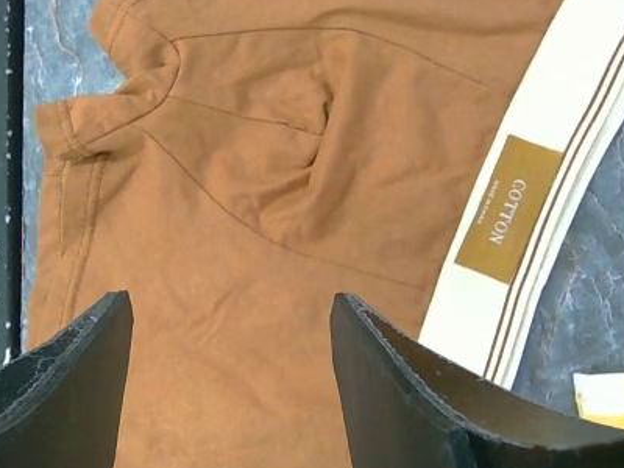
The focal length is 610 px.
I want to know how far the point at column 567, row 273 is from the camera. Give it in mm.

262 millimetres.

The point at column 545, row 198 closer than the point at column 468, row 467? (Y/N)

N.

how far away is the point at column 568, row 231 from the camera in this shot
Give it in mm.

263 millimetres.

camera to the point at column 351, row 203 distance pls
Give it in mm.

273 millimetres.

